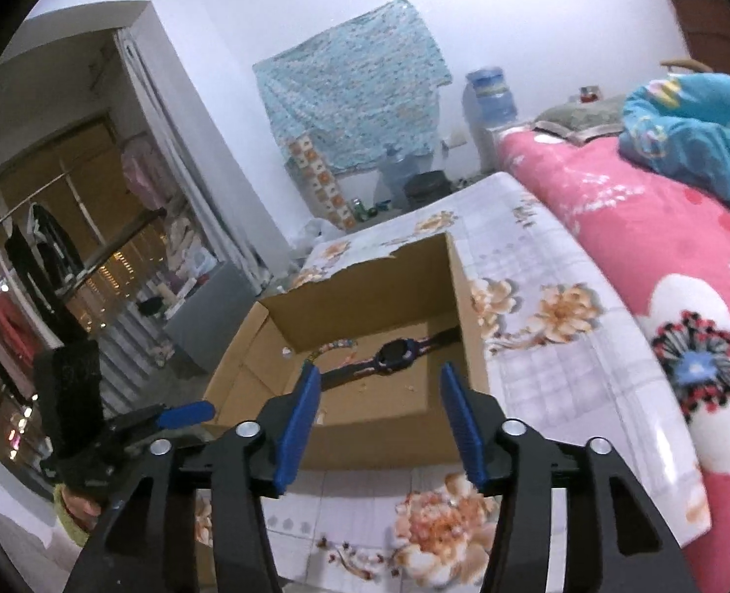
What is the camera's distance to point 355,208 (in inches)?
85.15

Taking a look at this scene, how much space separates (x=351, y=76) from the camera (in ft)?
5.435

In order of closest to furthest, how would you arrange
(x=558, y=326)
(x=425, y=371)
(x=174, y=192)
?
(x=558, y=326)
(x=425, y=371)
(x=174, y=192)

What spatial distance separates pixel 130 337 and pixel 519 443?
2.830 meters

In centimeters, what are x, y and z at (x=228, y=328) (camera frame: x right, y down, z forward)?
(-79.5, 18.3, 162.5)

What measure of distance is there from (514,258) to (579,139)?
0.434 metres

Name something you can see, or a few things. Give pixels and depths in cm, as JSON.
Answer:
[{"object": "flower-print bed sheet", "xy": [561, 367], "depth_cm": 24.2}]

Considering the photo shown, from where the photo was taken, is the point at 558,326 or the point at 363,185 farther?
the point at 363,185

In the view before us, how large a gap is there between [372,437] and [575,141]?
29.31 inches

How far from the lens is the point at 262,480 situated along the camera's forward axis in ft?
0.206

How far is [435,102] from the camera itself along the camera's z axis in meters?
1.684

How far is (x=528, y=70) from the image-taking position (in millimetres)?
1342

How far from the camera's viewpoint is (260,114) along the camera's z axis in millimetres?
1855

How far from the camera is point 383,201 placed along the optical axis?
217.9cm

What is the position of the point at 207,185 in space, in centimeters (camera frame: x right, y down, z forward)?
(-101.4, -70.0, 165.7)

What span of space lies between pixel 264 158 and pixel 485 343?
6.563ft

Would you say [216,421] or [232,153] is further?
[232,153]

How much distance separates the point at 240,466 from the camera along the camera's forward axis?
63 mm
